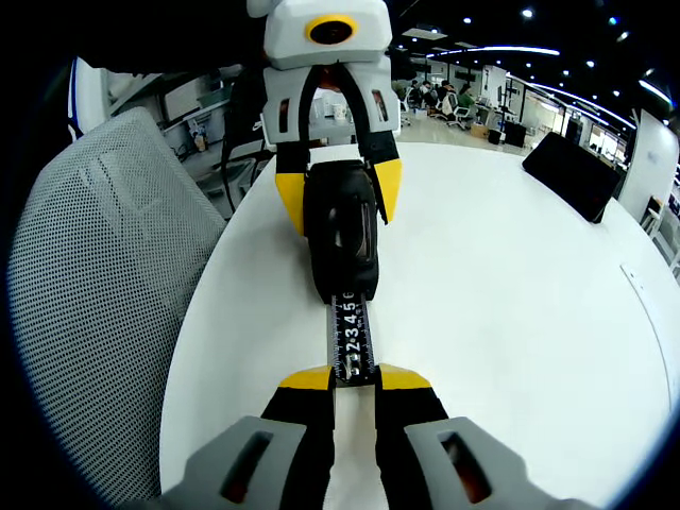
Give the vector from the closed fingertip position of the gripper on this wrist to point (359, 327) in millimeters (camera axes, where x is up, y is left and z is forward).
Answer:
(21, -3, 8)

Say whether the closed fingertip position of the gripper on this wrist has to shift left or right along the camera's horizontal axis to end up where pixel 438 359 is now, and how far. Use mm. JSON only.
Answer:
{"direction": "right", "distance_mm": 53}

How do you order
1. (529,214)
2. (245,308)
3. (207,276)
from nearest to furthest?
(245,308) < (207,276) < (529,214)

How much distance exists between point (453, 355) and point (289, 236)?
7.28 inches

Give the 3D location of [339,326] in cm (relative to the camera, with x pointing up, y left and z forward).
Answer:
(-4.1, 0.6, 13.5)

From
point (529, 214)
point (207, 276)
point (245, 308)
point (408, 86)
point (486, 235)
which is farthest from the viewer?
point (408, 86)

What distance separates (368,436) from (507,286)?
0.162m

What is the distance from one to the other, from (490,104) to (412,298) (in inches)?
205.81

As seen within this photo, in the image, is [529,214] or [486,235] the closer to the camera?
[486,235]

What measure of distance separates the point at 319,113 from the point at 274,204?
3.023 ft

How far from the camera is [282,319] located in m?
0.156

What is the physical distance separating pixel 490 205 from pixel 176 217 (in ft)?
1.269

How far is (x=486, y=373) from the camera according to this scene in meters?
0.114

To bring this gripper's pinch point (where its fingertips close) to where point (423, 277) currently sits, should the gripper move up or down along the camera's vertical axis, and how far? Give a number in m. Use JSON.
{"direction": "up", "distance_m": 0.048}

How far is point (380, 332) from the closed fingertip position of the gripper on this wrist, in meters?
0.030

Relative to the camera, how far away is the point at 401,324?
0.486 ft

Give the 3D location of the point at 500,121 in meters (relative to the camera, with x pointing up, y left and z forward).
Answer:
(2.701, -2.947, 2.984)

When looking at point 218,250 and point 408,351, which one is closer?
point 408,351

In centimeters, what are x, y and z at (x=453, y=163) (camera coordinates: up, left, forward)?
(18.8, -20.1, 37.1)

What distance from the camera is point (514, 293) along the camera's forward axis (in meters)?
0.156

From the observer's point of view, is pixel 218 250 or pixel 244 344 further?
pixel 218 250

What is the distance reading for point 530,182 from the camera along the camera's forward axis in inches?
13.04

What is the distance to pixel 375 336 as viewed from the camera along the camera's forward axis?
143 millimetres

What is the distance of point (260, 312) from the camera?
0.160m

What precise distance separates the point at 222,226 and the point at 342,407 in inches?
10.06

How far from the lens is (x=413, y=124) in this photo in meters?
3.525

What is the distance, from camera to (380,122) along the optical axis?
0.137 meters
